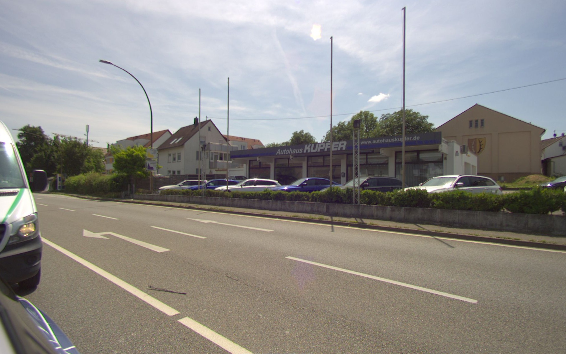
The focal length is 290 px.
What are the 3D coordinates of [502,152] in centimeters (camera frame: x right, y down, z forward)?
(3385, -352, 4451)

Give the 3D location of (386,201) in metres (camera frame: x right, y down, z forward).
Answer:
(3.72, 0.85, 10.17)

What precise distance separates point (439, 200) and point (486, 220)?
50.2 inches

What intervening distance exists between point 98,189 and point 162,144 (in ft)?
86.9

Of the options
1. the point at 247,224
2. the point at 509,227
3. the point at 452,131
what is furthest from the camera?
the point at 452,131

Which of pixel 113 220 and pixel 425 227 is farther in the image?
pixel 113 220

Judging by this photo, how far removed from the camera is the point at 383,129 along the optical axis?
148ft

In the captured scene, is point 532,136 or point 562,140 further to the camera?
point 562,140

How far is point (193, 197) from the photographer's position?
70.5ft

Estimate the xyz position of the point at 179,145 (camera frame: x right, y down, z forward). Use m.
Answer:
(-15.94, -4.82, 47.60)

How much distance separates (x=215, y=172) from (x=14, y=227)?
37954mm

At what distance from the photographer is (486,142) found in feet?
150

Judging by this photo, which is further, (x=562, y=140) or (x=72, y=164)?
(x=562, y=140)

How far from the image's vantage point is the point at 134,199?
2357cm

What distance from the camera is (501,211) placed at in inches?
313

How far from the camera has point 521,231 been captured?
7384 millimetres

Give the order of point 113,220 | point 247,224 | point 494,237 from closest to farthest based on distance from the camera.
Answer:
1. point 494,237
2. point 247,224
3. point 113,220

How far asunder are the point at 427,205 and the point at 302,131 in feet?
162

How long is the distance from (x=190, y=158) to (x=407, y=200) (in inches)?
1682

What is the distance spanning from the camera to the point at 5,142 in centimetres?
449

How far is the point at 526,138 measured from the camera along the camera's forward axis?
42.9 metres

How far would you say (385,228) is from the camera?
8.39m

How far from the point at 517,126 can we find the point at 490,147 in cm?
430
